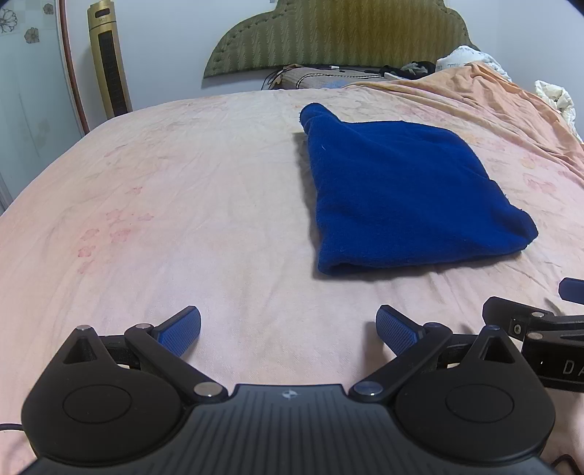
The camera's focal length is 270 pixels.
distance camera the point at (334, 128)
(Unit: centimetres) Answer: Approximately 27.9 cm
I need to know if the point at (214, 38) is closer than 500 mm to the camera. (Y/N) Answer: N
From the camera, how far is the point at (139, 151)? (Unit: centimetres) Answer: Approximately 38.5 cm
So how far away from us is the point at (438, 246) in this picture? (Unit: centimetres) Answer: Approximately 18.0 cm
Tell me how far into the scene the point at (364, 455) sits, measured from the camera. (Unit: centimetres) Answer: Approximately 3.9 cm
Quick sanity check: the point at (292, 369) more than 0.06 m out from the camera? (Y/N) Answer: Y
